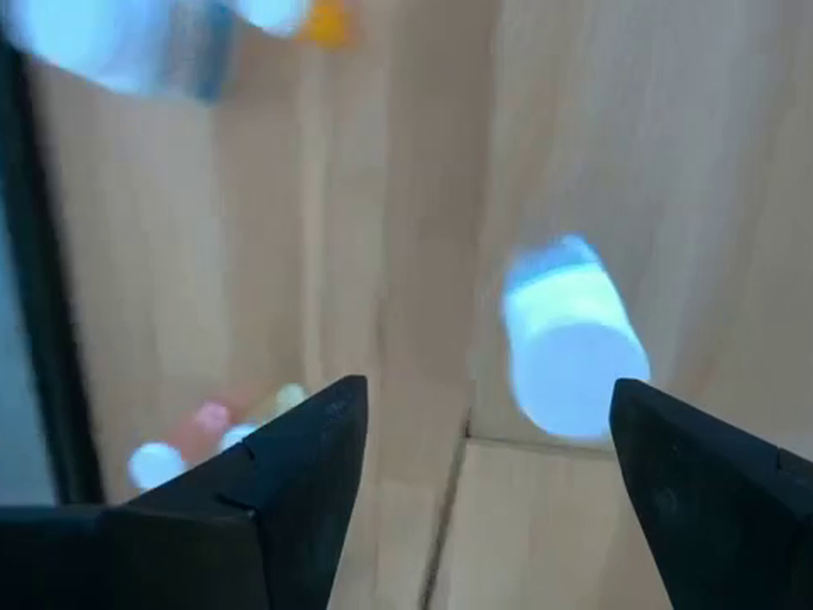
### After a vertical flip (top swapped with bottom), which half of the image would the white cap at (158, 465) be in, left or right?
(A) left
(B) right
(A)

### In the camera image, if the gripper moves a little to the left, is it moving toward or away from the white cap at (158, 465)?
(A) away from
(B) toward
(B)

